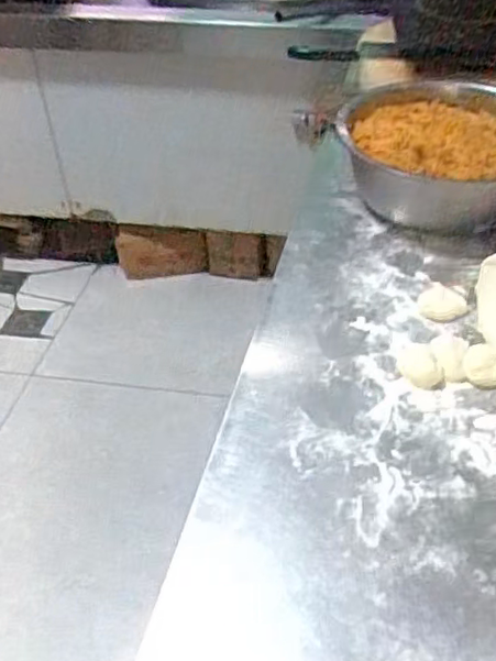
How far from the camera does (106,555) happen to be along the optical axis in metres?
1.464

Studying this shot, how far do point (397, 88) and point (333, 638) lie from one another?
768 millimetres

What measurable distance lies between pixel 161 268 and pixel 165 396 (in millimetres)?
570

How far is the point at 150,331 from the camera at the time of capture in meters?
2.026

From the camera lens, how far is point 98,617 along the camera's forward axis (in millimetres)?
1354

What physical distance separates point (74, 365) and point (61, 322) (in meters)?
0.199

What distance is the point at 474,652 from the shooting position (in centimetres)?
50.6

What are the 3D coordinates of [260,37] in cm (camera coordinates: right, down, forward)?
(2.8, -66.7, 161.0)

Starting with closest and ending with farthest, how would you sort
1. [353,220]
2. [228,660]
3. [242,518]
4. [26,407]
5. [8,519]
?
[228,660]
[242,518]
[353,220]
[8,519]
[26,407]

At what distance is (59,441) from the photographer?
69.07 inches

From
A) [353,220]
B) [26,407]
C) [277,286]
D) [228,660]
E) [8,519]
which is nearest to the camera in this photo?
[228,660]

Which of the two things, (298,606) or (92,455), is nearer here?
(298,606)

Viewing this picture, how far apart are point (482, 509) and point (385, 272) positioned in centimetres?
34.8

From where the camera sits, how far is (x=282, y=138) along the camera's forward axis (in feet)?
5.856

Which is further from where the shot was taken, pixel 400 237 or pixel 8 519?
pixel 8 519

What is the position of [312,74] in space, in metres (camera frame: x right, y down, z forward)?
(0.148, -0.584, 1.605)

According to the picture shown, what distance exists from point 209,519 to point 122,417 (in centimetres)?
122.2

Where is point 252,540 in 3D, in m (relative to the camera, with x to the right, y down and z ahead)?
(0.004, 0.175, 0.590)

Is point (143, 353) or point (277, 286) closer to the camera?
point (277, 286)

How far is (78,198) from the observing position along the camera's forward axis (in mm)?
2079

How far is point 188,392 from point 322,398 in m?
1.160

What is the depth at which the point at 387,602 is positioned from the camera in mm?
540

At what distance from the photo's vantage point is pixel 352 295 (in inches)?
32.30
